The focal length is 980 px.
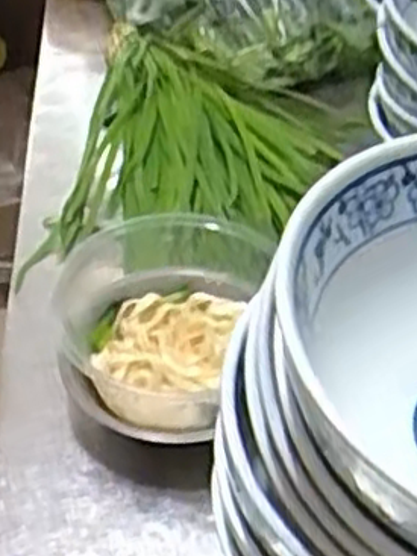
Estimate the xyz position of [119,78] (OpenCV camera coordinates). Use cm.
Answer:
(-8.0, -17.8, 89.8)

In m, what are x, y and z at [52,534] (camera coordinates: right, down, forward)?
(-0.097, 0.160, 0.601)

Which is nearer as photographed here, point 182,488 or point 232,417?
point 232,417

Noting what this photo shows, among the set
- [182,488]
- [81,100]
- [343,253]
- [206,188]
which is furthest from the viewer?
[81,100]

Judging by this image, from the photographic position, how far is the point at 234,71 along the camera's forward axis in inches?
36.42

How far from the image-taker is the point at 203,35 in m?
0.924

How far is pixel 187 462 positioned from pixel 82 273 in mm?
188

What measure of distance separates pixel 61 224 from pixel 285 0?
0.303m

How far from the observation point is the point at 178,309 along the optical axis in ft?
2.277

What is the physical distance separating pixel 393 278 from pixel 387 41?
317 millimetres

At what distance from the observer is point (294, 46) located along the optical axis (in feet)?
3.039

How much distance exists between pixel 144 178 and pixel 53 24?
1.009 ft

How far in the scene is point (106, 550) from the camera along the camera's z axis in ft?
1.946

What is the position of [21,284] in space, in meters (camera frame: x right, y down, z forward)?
(-0.148, 0.006, 0.785)

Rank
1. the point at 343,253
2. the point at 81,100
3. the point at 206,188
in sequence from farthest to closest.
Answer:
the point at 81,100, the point at 206,188, the point at 343,253

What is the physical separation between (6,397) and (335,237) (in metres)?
0.351

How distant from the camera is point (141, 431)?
24.00 inches

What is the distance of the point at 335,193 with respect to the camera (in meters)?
0.400

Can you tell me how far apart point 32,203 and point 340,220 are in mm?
466

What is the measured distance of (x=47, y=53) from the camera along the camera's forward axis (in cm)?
99.8

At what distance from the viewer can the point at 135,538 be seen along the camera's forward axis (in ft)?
1.967

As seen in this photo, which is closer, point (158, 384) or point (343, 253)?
point (343, 253)
